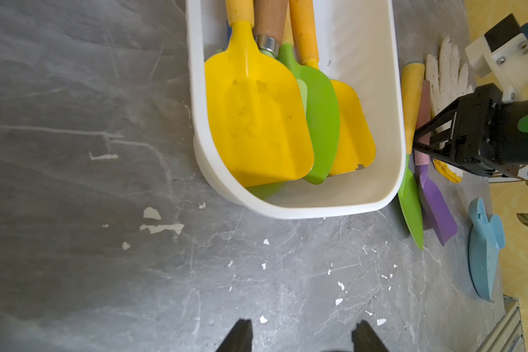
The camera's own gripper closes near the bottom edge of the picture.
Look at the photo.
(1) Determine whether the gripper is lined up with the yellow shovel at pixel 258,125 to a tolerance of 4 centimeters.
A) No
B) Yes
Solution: A) No
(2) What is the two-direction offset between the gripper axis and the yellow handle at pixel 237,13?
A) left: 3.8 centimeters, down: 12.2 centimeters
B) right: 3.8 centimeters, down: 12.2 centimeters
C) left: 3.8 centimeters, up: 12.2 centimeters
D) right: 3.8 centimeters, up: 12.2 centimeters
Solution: C) left: 3.8 centimeters, up: 12.2 centimeters
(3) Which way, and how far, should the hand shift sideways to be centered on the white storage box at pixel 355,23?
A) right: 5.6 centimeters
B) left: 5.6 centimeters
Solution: A) right: 5.6 centimeters
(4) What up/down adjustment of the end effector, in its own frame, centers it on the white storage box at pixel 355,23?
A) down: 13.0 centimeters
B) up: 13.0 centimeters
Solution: B) up: 13.0 centimeters
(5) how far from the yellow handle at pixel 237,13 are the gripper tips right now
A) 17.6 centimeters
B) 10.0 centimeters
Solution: A) 17.6 centimeters
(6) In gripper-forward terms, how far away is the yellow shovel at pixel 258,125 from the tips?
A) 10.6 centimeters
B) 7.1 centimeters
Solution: A) 10.6 centimeters
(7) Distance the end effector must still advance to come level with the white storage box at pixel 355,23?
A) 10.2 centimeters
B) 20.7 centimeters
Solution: B) 20.7 centimeters
